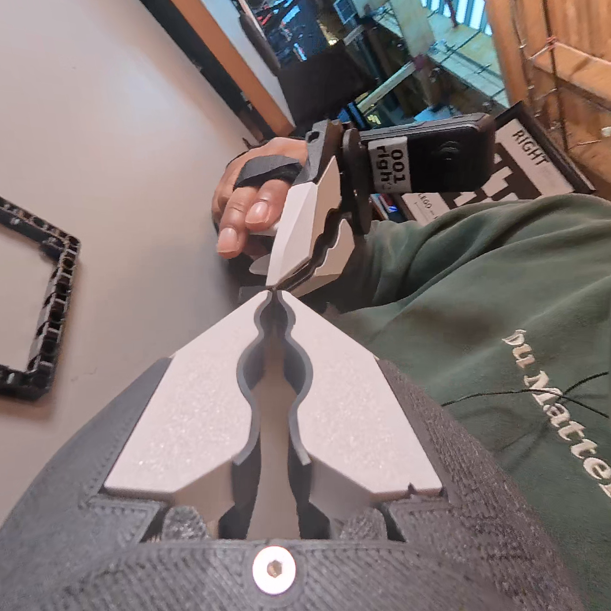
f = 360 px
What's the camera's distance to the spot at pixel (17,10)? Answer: roughly 247 millimetres
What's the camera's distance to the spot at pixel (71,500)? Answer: roughly 57 millimetres
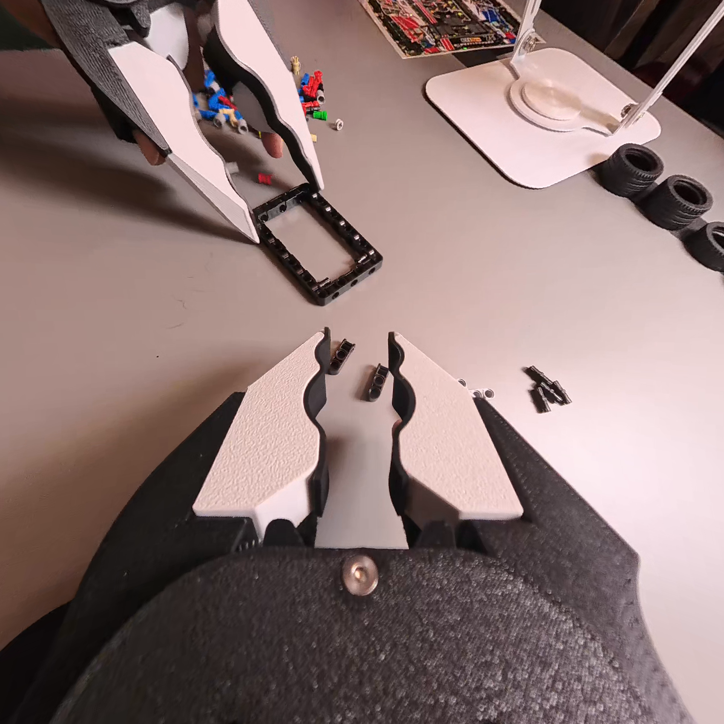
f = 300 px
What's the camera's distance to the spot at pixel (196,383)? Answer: roughly 173 millimetres
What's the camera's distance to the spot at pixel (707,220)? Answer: roughly 282 millimetres
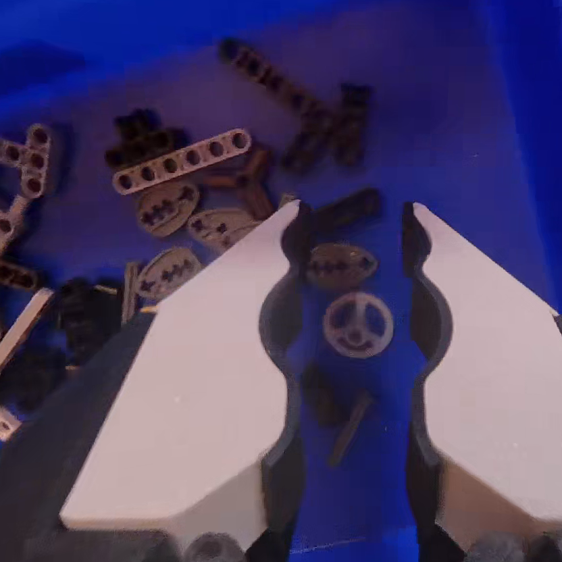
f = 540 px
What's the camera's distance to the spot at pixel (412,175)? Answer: roughly 164 millimetres
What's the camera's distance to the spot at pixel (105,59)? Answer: roughly 160 millimetres
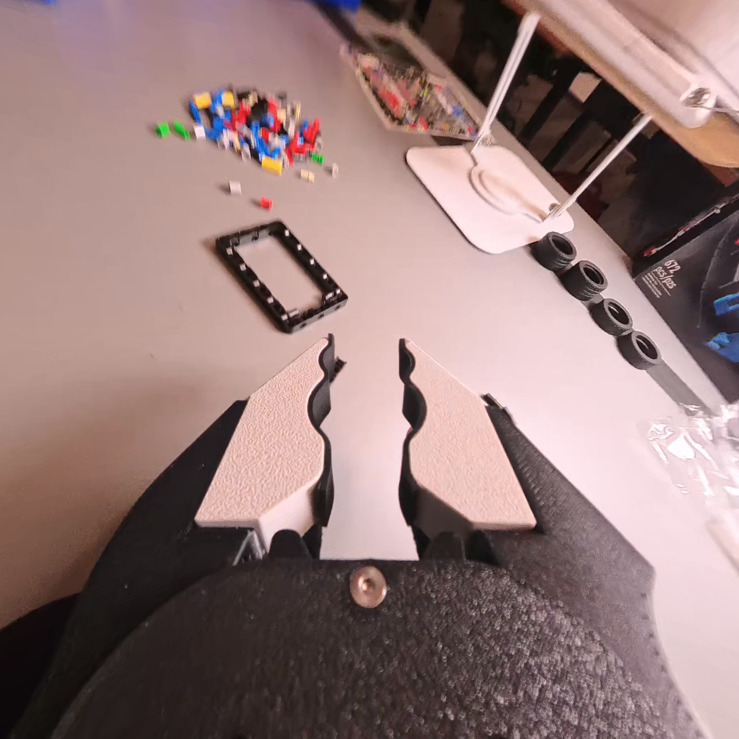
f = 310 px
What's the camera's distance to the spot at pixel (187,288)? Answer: roughly 203 millimetres
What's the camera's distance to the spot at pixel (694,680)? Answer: roughly 199 millimetres
